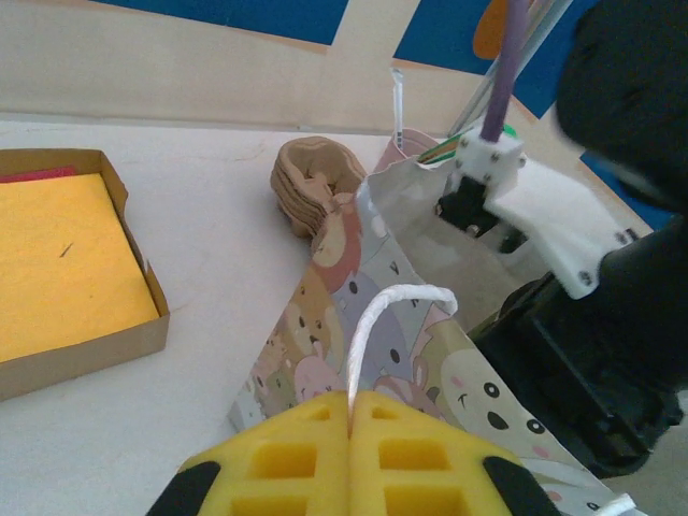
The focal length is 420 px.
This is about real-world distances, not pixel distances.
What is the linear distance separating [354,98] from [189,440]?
0.605m

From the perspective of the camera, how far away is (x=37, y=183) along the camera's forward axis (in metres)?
0.401

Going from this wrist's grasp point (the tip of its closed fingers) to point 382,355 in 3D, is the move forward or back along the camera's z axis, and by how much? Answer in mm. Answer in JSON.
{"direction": "forward", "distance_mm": 84}

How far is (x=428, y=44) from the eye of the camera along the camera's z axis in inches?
28.44

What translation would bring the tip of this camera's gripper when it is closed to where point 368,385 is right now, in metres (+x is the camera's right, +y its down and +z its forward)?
(0.009, 0.023, 0.097)

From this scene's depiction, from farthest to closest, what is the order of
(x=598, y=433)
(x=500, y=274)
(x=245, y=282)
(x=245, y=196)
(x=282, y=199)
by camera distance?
(x=245, y=196)
(x=282, y=199)
(x=245, y=282)
(x=500, y=274)
(x=598, y=433)

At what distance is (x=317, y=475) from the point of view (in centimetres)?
6.0

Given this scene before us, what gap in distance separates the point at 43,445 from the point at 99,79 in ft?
1.402

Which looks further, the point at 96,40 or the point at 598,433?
the point at 96,40

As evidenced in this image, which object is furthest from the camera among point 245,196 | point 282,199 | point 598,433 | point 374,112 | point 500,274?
point 374,112

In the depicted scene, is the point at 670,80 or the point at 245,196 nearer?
the point at 670,80

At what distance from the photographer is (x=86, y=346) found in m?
0.304

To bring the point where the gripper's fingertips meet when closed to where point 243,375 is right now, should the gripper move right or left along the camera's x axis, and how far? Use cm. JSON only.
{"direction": "left", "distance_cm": 9.5}

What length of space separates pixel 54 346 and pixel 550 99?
857 millimetres

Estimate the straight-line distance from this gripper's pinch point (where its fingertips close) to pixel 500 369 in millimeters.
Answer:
82

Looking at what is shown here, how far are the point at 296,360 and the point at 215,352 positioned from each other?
19.3 cm

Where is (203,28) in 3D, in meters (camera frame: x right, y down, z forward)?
(-0.179, -0.290, 0.532)

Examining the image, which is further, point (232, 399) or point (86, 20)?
point (86, 20)

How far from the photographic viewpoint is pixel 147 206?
470mm

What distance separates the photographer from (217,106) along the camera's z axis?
2.065 ft

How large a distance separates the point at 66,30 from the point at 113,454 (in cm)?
44.8

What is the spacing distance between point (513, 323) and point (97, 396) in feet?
1.061

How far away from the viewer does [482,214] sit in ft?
0.587

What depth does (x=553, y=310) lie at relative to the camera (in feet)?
0.509

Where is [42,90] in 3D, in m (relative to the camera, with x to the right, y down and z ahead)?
(-0.361, -0.199, 0.500)

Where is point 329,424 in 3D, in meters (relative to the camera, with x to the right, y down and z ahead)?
(-0.003, 0.030, 0.075)

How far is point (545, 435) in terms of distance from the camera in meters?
0.131
